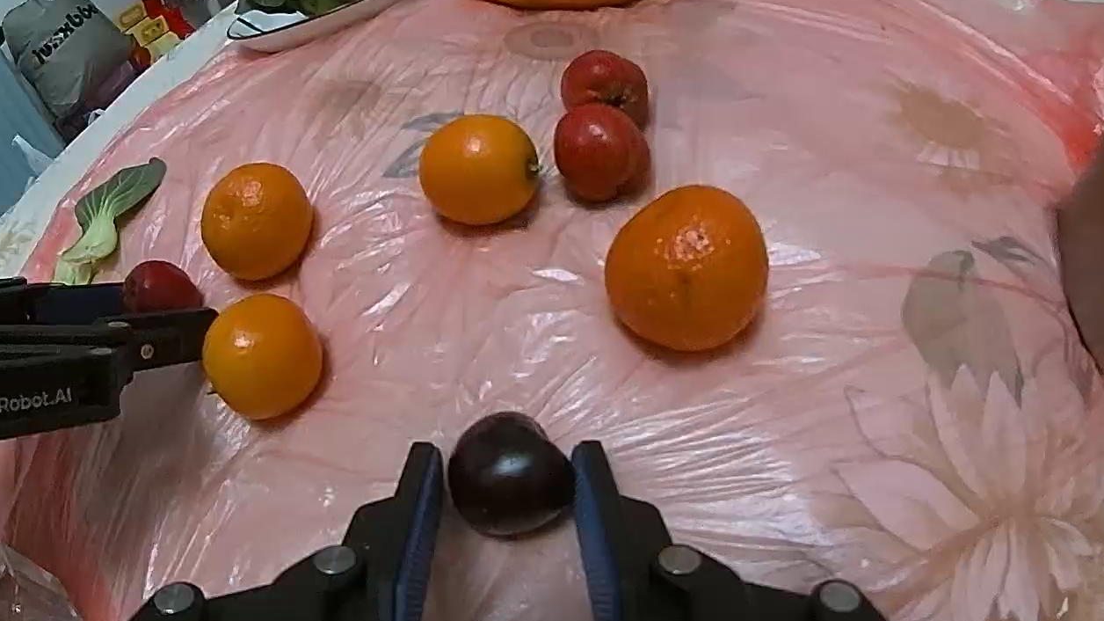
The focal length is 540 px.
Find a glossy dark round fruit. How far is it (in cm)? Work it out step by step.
Position in the image: (508, 478)
Opposite edges: (467, 429), (545, 525)
Size in pixels = √((545 - 467)² + (525 - 429)²) = 124 px
Real size ≈ 2.7 cm
Distance from the camera = focal length · real size / size in pixels = 540 · 2.7 / 124 = 11.8 cm
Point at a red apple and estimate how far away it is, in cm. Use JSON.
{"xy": [596, 77], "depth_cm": 18.3}
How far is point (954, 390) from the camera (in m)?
0.108
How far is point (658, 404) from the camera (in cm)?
12.7
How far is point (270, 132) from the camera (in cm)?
24.3
